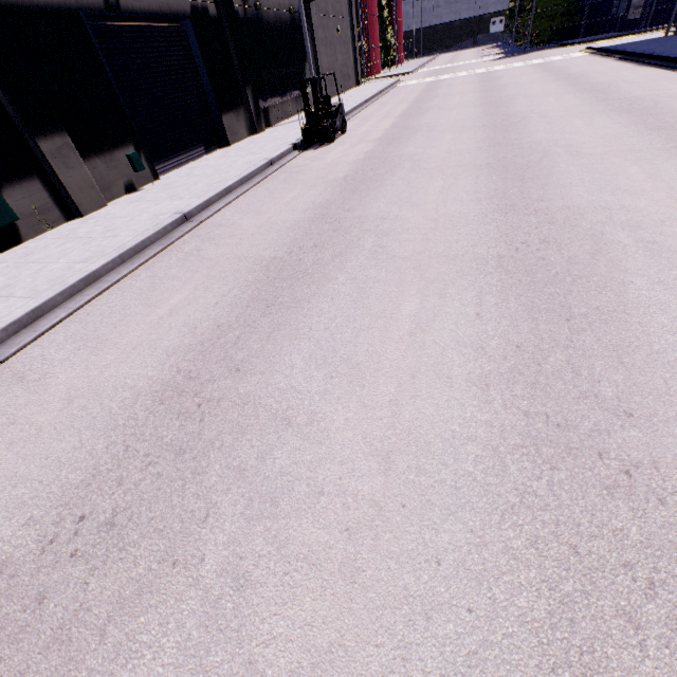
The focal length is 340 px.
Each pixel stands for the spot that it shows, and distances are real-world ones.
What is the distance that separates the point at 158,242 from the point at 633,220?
8913 mm

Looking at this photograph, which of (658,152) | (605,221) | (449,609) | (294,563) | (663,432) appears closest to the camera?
(449,609)

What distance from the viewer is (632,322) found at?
357cm

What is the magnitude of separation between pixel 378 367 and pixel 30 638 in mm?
3275

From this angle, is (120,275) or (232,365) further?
(120,275)

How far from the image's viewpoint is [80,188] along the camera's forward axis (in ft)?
31.3

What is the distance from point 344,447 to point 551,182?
23.5 feet

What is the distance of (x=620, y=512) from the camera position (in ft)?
7.39

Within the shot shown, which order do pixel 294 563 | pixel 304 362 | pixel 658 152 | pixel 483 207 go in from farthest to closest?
pixel 658 152 > pixel 483 207 > pixel 304 362 > pixel 294 563

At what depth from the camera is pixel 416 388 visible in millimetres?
3328

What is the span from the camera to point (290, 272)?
18.5ft

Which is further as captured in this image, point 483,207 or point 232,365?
point 483,207

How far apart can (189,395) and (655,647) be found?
3.98 meters

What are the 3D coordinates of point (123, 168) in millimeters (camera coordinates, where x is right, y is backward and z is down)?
(-6961, -10945, -5490)

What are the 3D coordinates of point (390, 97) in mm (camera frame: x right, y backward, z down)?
(3628, -23453, -16674)

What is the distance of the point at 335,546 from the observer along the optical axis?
236 centimetres

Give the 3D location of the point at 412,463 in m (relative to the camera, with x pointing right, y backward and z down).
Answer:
(0.59, -2.74, 1.01)

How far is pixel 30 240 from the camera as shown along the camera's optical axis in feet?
28.4

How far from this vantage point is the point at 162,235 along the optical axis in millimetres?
7793

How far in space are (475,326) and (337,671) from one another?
3.24 meters

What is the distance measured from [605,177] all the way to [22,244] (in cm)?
1331

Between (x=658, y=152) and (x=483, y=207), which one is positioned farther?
(x=658, y=152)

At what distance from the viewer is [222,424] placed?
11.0ft
